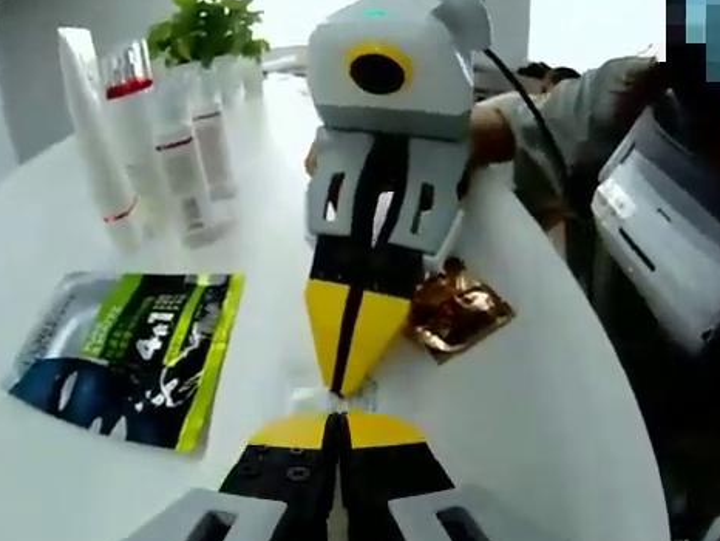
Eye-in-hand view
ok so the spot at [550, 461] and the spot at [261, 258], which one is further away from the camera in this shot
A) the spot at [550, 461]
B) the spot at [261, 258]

B

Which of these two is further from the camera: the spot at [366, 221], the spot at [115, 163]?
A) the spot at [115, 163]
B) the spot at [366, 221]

A

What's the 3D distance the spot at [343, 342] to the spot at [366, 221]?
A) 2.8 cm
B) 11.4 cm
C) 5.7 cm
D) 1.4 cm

C

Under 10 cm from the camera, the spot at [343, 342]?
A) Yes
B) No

B

